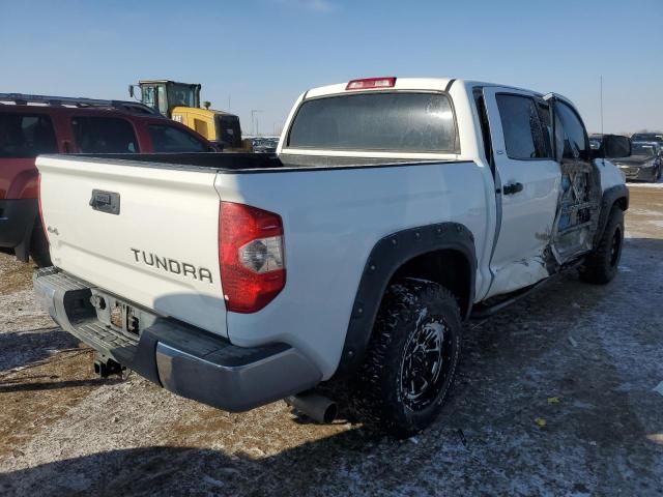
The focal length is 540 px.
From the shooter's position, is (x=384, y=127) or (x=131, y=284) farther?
(x=384, y=127)

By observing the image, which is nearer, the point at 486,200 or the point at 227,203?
the point at 227,203

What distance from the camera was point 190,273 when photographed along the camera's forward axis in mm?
2252

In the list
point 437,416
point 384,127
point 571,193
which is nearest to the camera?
point 437,416

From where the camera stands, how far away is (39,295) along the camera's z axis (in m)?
3.10

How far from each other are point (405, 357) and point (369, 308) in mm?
503

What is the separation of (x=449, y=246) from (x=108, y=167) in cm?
176

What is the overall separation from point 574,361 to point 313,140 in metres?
2.60

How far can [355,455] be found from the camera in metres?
2.82

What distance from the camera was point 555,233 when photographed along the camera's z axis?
4.36 meters

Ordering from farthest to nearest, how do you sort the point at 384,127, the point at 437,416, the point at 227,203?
the point at 384,127 → the point at 437,416 → the point at 227,203

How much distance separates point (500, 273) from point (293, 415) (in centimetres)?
168

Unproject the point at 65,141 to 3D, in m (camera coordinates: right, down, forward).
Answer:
(-2.98, -1.20, 6.10)

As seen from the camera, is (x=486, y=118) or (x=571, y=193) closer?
(x=486, y=118)

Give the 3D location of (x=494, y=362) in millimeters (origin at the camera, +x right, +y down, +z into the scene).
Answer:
(1192, 836, 3971)

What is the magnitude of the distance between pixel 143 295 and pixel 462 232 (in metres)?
1.71

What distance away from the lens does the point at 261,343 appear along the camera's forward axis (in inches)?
85.1

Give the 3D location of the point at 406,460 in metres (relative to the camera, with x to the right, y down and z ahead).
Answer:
(0.38, 1.08, 2.78)

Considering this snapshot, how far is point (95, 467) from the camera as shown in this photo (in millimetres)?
2688

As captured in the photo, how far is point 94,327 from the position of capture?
9.39 feet

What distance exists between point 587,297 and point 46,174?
5009 millimetres

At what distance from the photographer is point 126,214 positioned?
2.48 metres

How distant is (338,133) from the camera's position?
417cm
